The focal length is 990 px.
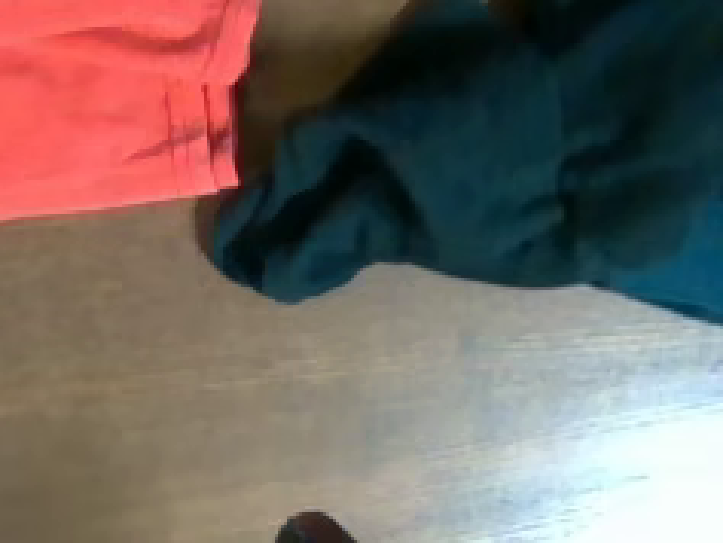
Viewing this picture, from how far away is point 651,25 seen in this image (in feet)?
1.236

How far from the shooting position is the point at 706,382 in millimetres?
440

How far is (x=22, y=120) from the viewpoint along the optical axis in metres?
0.375

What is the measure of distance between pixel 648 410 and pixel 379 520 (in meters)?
0.115

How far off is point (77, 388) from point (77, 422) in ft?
0.046

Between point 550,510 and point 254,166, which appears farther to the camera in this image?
point 550,510

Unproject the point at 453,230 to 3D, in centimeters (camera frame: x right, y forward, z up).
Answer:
(3.0, 36.8, 1.5)

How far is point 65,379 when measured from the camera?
1.315 ft

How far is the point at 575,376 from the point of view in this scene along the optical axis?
43.2cm

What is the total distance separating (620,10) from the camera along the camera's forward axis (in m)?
0.379

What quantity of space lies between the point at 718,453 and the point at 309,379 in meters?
0.163

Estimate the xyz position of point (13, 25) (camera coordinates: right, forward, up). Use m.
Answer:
(-0.134, 0.363, 0.096)

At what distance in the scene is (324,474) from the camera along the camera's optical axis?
0.420 metres

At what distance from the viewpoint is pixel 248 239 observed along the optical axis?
39.7cm

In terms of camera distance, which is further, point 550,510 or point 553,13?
point 550,510

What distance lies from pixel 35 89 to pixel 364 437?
0.638 ft

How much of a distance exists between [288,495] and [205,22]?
0.195m

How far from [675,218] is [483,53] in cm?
8.7

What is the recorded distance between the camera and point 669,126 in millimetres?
370

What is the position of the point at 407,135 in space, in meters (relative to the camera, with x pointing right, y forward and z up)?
(0.014, 0.354, 0.047)
